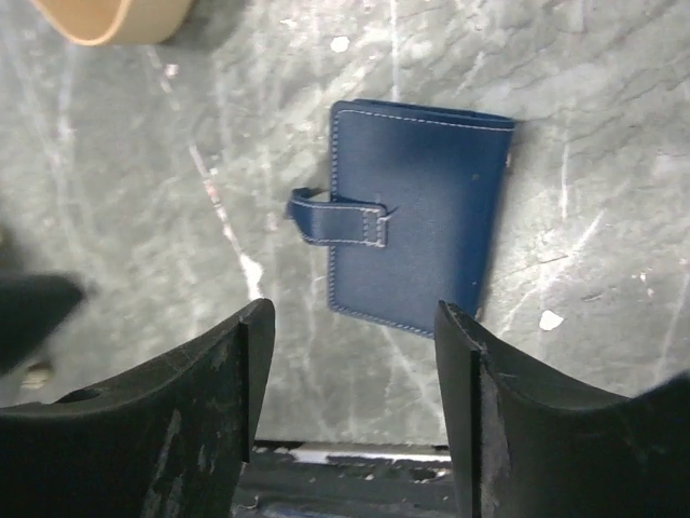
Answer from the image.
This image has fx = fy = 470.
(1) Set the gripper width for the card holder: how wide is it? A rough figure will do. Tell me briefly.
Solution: That'd be about 10 centimeters.
